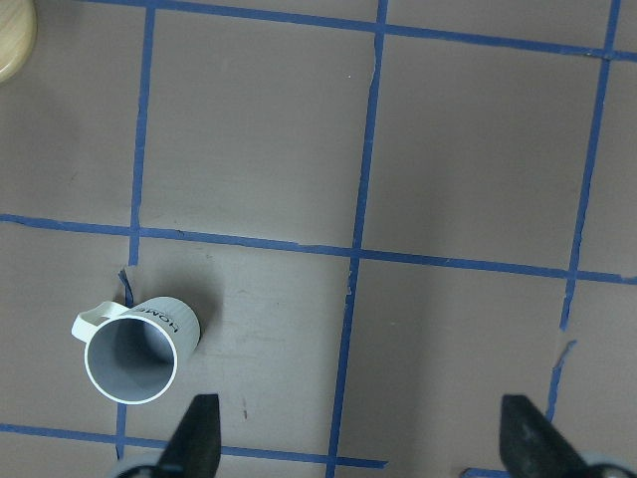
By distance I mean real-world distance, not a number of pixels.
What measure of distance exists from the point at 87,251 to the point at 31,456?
0.25m

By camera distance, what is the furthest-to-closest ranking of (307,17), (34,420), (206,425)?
(34,420) → (307,17) → (206,425)

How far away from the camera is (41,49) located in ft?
1.58

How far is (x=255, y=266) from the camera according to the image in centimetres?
50.5

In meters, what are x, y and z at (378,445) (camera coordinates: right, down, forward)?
(0.065, 0.233, 0.525)

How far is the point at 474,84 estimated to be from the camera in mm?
490

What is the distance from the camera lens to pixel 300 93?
489 mm

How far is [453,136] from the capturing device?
49.5 centimetres

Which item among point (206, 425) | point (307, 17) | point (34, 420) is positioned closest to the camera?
point (206, 425)

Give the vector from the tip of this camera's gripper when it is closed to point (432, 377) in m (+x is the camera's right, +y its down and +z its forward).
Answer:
(0.112, 0.096, 0.358)

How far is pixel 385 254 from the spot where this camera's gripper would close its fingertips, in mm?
352

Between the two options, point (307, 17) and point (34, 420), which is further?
point (34, 420)

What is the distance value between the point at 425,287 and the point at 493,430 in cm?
18.4

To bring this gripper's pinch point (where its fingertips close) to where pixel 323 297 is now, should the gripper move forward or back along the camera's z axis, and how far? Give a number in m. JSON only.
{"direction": "forward", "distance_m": 0.348}

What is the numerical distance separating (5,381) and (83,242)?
7.19 inches

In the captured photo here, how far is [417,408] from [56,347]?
0.41 metres

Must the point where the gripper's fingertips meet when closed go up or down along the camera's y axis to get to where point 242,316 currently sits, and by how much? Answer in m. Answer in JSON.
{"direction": "down", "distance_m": 0.026}

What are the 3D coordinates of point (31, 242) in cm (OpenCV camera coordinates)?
(-31.4, 0.2, 49.9)

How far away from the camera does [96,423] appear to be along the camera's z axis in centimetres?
51.9

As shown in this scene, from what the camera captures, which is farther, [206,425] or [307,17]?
[307,17]

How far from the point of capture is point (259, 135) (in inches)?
19.38

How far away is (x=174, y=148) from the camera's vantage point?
0.49 m

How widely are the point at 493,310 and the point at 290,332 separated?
0.743 feet

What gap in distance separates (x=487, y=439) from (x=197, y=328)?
1.147ft

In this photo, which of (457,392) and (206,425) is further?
(457,392)

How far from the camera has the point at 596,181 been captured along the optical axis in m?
0.50

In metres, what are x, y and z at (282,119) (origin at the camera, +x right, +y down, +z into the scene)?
(-0.042, -0.128, 0.491)
